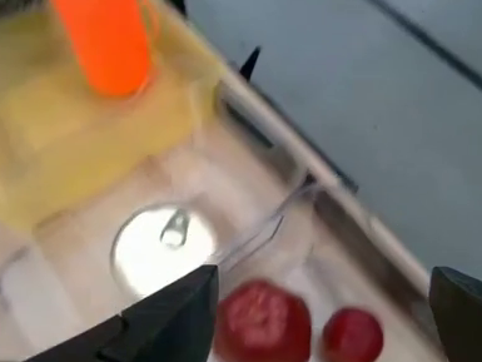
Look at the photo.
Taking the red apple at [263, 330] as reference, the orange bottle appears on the left side in the photo.
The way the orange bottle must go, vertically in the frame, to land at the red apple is down.
